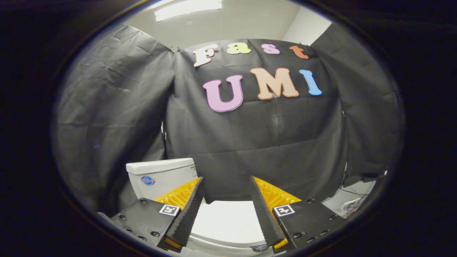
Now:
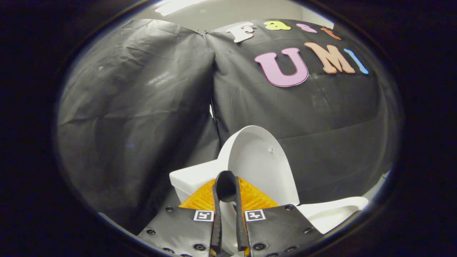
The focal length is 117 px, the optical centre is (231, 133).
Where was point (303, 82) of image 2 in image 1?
[235, 108]
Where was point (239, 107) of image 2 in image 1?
[182, 126]
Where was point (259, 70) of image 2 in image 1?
[204, 96]
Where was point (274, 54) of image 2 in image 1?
[219, 81]
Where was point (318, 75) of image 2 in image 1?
[252, 101]
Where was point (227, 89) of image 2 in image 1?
[176, 110]
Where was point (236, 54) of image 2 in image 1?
[192, 78]
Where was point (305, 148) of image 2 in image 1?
[231, 162]
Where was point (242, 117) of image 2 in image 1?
[183, 134]
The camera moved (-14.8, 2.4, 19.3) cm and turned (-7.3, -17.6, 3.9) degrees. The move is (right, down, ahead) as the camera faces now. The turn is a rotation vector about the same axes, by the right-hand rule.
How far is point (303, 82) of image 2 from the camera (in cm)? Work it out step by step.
Same point in image 1: (235, 108)
Lens distortion: too large to triangulate
Estimated depth ≈ 49.5 cm
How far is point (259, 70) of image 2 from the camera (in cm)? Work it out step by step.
Same point in image 1: (204, 96)
Lens distortion: too large to triangulate
Estimated depth ≈ 60.3 cm
